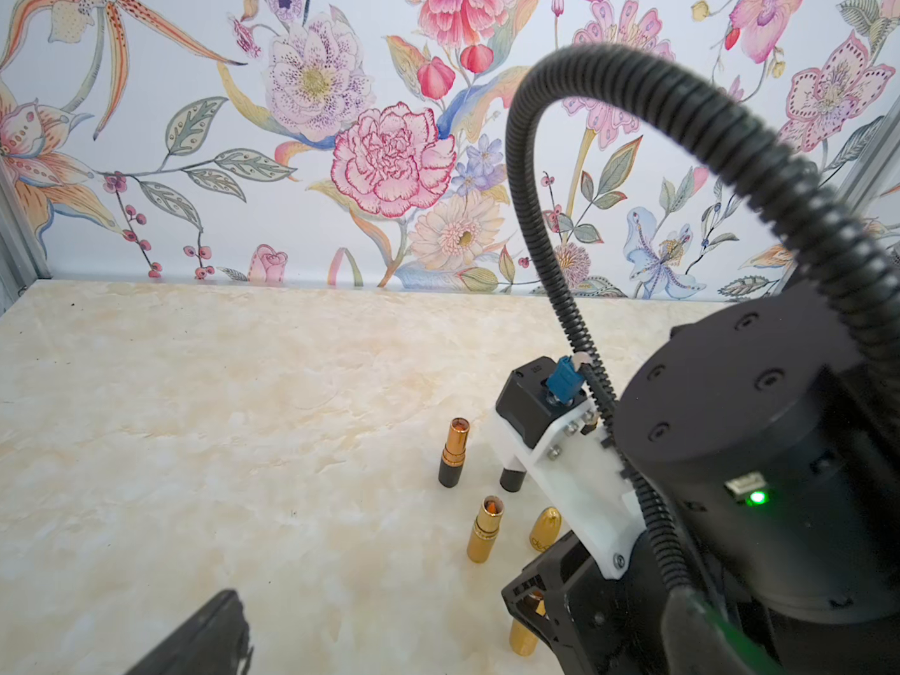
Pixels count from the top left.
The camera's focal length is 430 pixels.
Input: if the hand moves 8.5 cm straight ahead, does it still fall short of the gold bullet-shaped lipstick near <485, 529>
a. Yes
b. No
Output: a
Input: What's the horizontal offset of the gold bullet-shaped lipstick near <485, 529> from the tool tip in this view?
a. 2.1 cm right
b. 2.1 cm left
Output: a
